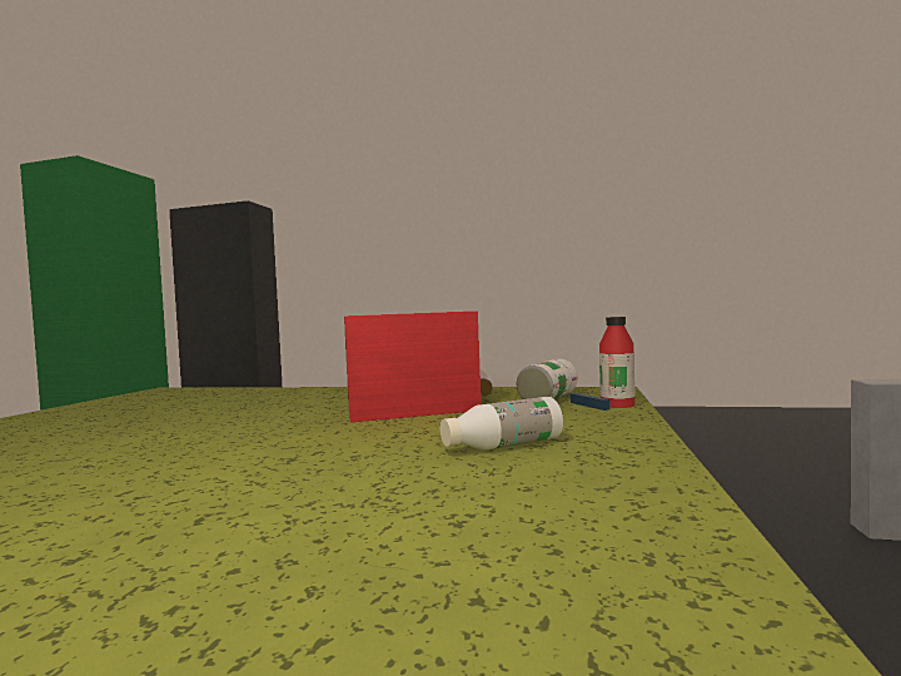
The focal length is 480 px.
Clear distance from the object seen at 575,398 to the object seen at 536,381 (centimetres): 1.5 cm
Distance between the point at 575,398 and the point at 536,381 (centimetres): 7.1 cm
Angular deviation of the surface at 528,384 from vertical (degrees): 0 degrees
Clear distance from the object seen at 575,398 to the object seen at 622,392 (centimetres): 1.0 cm
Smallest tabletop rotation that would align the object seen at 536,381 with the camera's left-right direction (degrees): 56 degrees
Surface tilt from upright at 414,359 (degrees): 0 degrees
